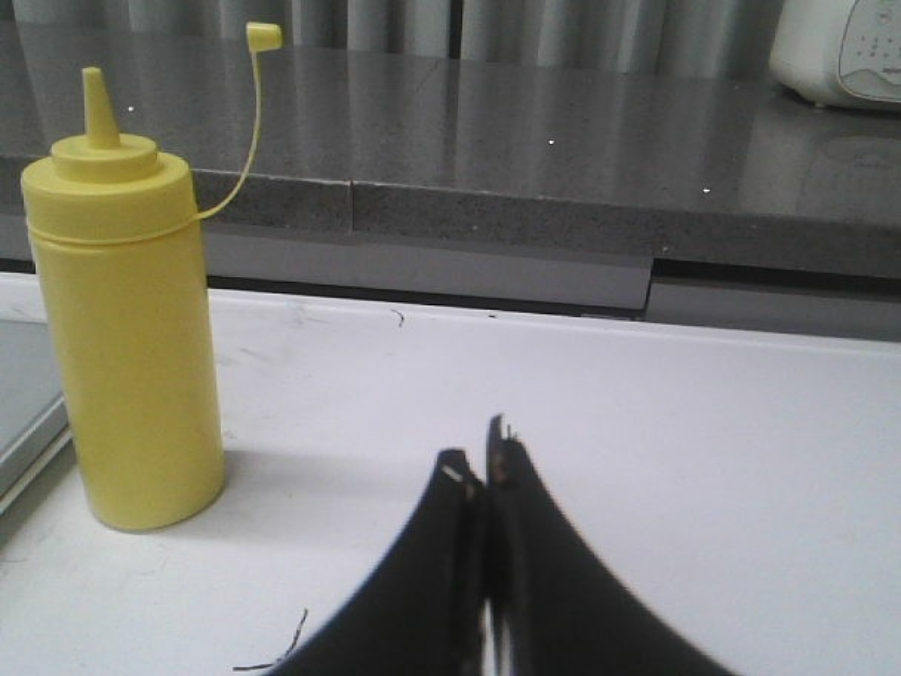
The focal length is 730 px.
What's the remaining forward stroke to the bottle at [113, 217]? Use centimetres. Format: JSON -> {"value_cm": 16.8}
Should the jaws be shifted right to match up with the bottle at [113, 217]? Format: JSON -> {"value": false}
